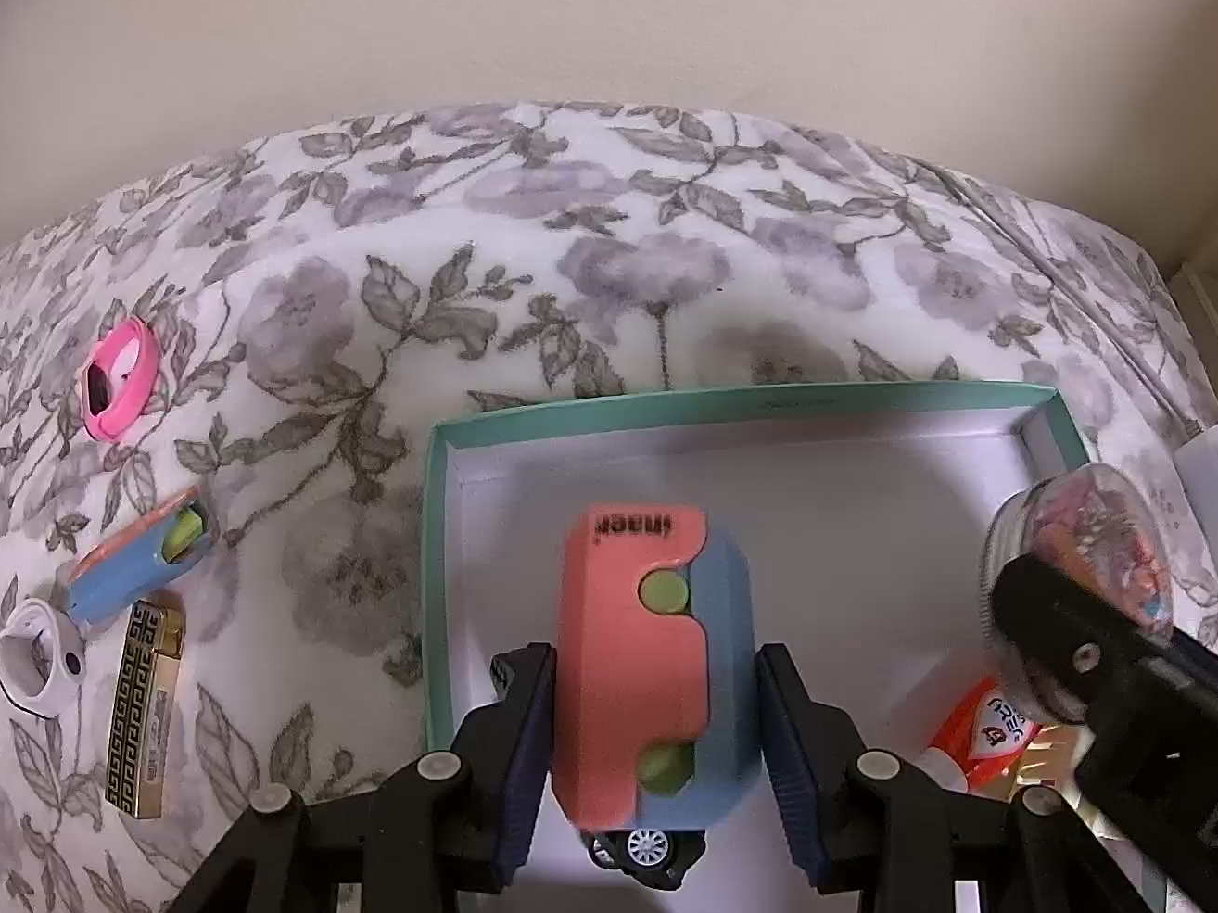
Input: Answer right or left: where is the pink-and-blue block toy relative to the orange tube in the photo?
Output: left
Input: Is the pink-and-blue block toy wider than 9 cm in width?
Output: No
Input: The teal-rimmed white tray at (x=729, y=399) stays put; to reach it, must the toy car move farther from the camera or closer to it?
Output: farther
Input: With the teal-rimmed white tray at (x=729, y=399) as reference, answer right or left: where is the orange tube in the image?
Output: right
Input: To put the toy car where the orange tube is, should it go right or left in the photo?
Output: right
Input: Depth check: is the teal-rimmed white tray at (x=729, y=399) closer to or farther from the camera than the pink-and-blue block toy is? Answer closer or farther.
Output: farther
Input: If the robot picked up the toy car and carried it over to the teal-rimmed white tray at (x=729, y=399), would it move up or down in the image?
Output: up
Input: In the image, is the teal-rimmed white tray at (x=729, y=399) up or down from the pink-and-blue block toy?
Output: up
